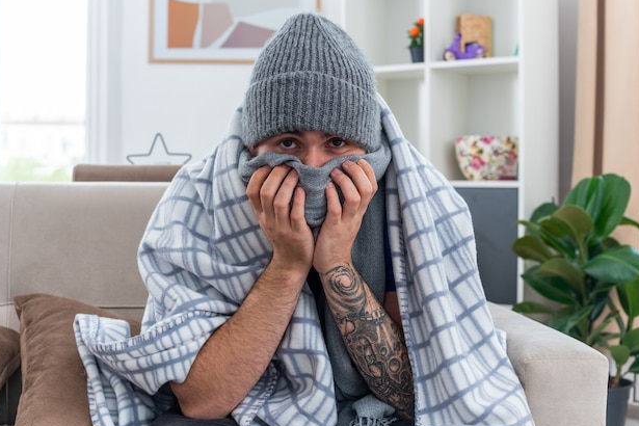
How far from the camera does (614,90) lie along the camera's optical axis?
276cm

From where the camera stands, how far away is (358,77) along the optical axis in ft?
4.31

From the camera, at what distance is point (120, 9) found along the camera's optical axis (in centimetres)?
365

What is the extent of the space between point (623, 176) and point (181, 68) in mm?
1931

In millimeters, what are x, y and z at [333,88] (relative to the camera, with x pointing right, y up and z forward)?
(21, 193, 1272)

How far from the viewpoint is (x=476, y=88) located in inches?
126

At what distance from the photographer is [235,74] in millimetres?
3618

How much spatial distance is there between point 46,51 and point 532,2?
2272mm

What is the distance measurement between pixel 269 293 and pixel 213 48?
249 centimetres

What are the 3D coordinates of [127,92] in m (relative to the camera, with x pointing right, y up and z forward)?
(-0.86, 0.54, 3.65)

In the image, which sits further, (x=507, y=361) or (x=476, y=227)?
(x=476, y=227)

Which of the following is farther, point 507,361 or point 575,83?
point 575,83

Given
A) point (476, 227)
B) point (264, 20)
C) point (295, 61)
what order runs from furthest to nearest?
point (264, 20) > point (476, 227) > point (295, 61)

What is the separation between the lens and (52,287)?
1.85 m

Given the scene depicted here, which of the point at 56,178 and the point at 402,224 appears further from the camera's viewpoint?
the point at 56,178

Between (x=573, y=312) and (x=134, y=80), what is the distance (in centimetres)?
212

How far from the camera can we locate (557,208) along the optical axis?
109 inches

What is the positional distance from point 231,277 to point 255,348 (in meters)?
0.12

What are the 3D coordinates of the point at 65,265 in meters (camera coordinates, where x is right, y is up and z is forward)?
(-0.58, -0.12, 1.86)

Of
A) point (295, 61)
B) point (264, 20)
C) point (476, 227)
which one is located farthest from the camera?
point (264, 20)

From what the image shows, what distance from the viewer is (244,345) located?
1.31m

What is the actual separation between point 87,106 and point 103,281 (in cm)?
200

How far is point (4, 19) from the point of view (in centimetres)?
384
